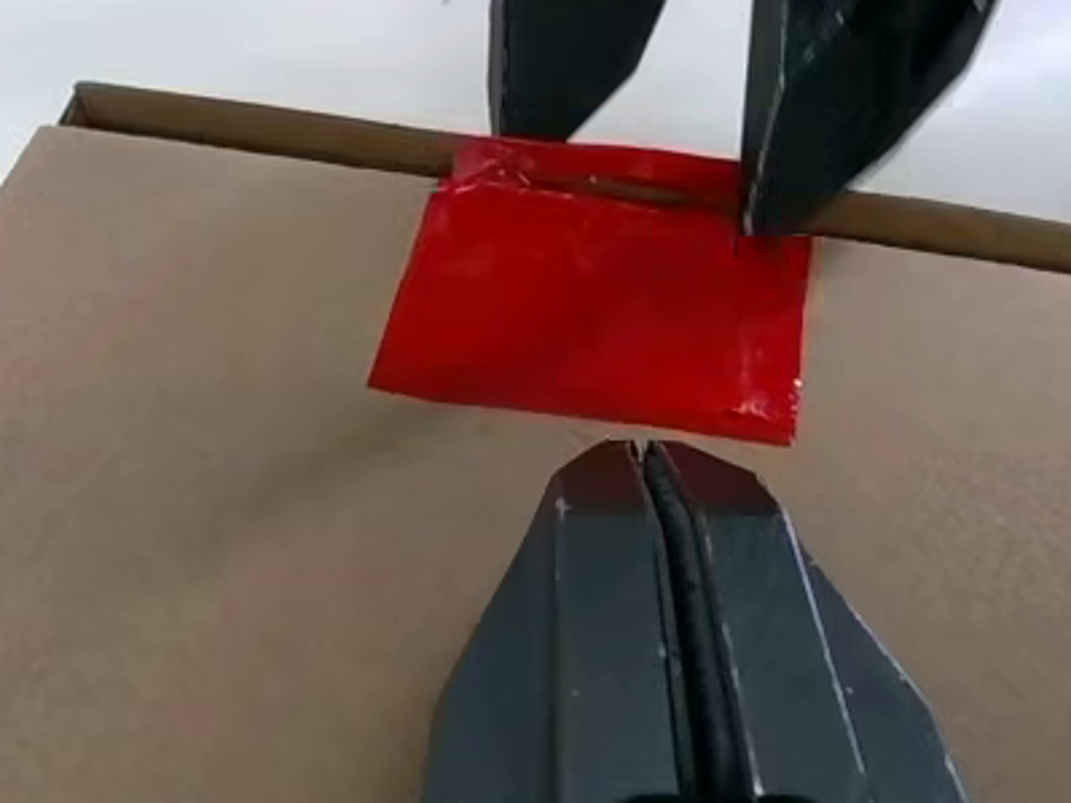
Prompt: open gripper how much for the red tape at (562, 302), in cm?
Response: I'd put it at 4.6 centimeters.

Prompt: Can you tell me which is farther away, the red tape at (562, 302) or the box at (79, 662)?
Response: The red tape is deeper.

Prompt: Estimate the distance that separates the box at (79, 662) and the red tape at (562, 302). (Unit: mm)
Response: Roughly 62 millimeters in a straight line.

